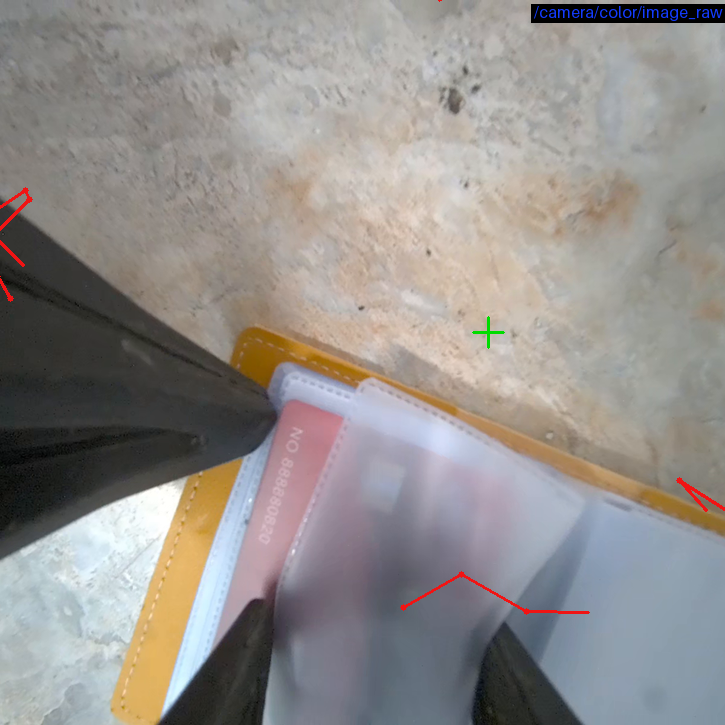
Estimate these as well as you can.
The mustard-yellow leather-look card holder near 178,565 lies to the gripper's left.
